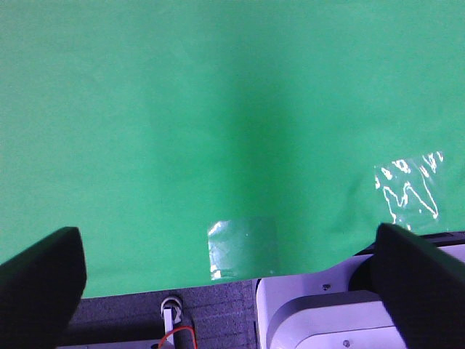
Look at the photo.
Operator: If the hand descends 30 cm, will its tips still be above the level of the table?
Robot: Nope
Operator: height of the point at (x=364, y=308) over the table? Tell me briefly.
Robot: It's 4.2 cm up.
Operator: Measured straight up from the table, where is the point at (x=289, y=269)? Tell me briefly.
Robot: Its height is 0.0 cm.
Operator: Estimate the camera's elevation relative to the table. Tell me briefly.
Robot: It's 31.7 cm up.
